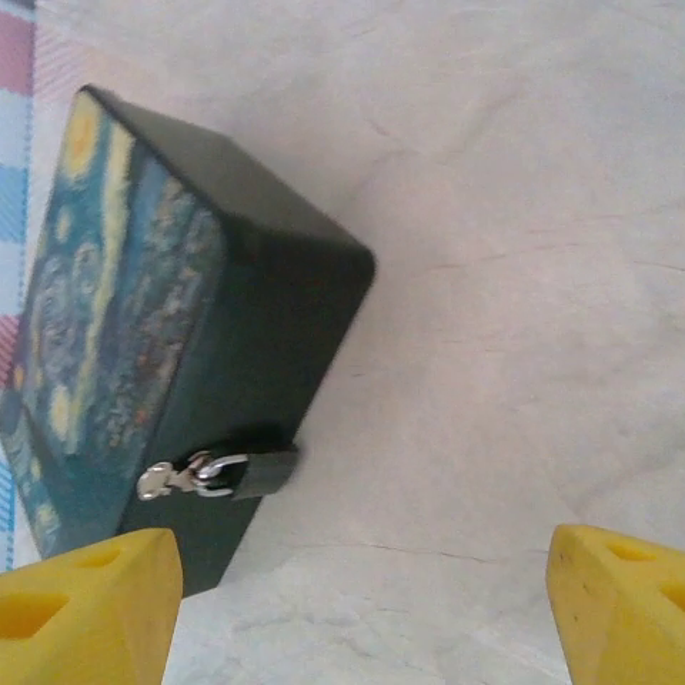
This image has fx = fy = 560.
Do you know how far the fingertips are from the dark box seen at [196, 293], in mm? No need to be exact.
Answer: 143mm
